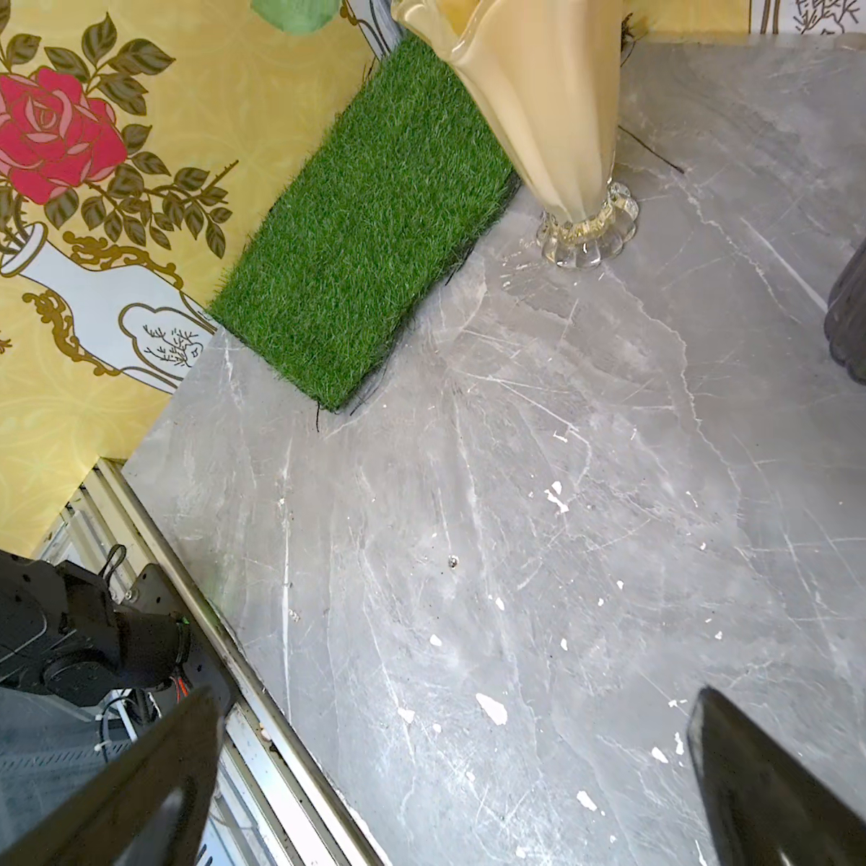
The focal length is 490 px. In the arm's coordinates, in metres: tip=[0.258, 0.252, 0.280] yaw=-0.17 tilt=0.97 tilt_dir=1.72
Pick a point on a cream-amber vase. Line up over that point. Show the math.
Cream-amber vase: pixel (530, 52)
Spot straight below the gripper: (621, 693)
Offset right in the image ~ 0.018 m, after correcting for the viewing angle (in raw pixels, the point is left of the landing spot)
Offset up in the image ~ 0.293 m
Image right, in the arm's axes = (cos(yaw), sin(yaw)) = (cos(-0.17), sin(-0.17)) = (0.986, -0.169)
Image up, in the arm's axes = (-sin(yaw), cos(yaw)) = (0.169, 0.986)
Move = offset right * image right + offset up * image up = 0.018 * (0.986, -0.169) + 0.293 * (0.169, 0.986) = (0.067, 0.286) m
Goal = tip + move = (0.258, 0.252) + (0.067, 0.286) = (0.325, 0.538) m
Length of the move = sqrt(0.067**2 + 0.286**2) = 0.294 m
Lined up before moving (within 0.02 m)? 0.294 >= 0.02, so no
